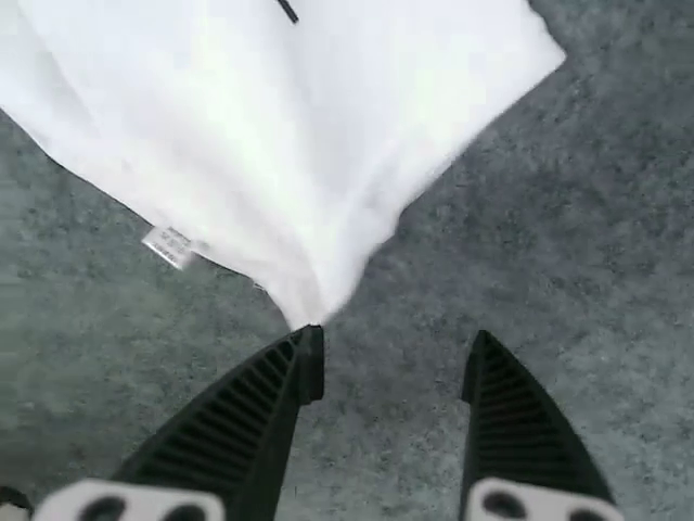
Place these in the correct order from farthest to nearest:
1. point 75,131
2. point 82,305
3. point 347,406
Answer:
1. point 347,406
2. point 82,305
3. point 75,131

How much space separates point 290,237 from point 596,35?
0.435ft

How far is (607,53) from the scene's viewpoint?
6.94 inches

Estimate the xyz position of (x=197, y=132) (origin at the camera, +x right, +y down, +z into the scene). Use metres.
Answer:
(-0.056, -0.045, 0.173)

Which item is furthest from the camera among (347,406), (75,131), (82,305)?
(347,406)

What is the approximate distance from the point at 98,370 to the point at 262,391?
0.13 metres

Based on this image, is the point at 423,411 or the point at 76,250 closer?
the point at 76,250

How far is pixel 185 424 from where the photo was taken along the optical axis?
0.09 meters

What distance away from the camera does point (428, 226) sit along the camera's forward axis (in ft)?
0.63

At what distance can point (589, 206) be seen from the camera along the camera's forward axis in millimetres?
197

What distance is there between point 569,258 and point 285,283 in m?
0.12

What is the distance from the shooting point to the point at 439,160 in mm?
184

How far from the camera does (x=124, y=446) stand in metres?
0.22

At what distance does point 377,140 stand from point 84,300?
129 millimetres

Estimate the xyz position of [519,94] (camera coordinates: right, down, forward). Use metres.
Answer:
(0.059, -0.060, 0.178)

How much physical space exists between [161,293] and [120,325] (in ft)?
0.07

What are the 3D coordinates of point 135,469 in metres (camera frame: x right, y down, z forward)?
(-0.036, 0.034, 0.080)

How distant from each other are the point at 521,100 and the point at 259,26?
0.10 metres

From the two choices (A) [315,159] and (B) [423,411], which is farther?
(B) [423,411]

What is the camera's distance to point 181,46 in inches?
6.38

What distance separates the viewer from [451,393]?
0.22m

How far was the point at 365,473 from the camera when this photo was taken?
236 mm
